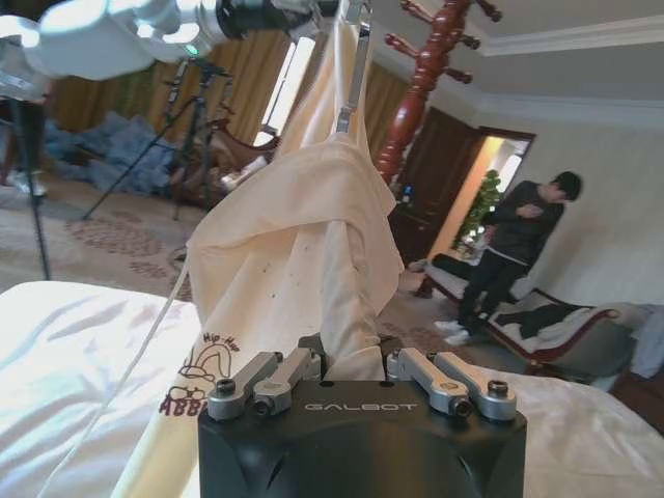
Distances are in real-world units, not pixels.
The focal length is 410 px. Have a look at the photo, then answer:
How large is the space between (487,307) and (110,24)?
11.088ft

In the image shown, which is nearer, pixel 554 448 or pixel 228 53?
pixel 554 448

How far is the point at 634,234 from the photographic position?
3.331 m

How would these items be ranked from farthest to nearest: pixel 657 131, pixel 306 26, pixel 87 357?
1. pixel 657 131
2. pixel 87 357
3. pixel 306 26

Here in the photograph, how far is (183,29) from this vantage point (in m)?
0.531

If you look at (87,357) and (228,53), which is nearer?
(87,357)

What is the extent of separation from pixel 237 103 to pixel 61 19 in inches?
183.38

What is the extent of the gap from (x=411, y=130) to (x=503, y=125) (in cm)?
451.8

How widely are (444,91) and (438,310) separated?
280.2cm

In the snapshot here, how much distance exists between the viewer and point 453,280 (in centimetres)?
394.7

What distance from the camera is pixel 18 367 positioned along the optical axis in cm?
55.2

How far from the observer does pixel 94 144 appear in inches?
137.46

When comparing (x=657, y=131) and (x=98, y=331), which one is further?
(x=657, y=131)

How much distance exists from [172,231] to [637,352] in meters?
3.374

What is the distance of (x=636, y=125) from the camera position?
3556 millimetres

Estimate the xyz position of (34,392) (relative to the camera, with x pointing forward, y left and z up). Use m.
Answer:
(0.519, 0.377, -0.181)

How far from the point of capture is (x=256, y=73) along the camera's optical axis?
490.5cm

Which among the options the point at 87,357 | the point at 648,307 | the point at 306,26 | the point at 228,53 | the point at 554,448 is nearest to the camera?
the point at 306,26

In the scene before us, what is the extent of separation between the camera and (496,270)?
330.3cm

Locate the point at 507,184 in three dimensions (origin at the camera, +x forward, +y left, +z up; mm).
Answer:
(4742, -2119, 805)

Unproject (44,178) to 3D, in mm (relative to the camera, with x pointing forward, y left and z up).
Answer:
(3059, 2155, 562)

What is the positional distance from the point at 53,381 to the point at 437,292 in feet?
15.257

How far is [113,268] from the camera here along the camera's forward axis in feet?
7.366
